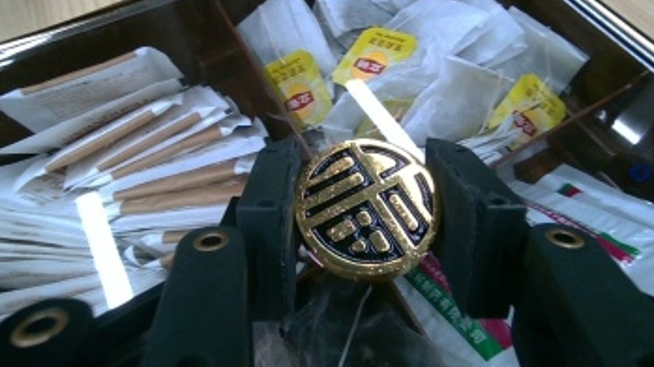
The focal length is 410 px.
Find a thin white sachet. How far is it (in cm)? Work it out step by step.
Pixel: (51, 102)
Endpoints: (9, 115), (171, 63)
Size in the image = √((171 - 9)² + (115 - 63)²) = 170 px
Actual size ≈ 6.5 cm
Depth = focal length × actual size / size in the image = 410 × 6.5 / 170 = 15.7 cm
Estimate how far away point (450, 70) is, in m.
0.15
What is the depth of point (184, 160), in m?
0.15
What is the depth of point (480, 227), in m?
0.07
